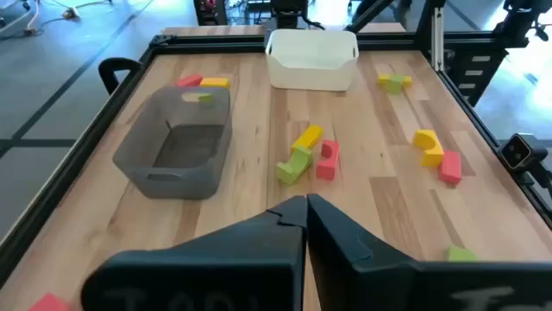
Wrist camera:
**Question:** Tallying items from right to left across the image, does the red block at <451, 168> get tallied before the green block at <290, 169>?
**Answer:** yes

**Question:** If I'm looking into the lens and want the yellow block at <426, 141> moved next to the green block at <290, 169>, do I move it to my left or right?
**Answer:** right

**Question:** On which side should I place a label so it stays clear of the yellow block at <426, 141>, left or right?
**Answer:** left

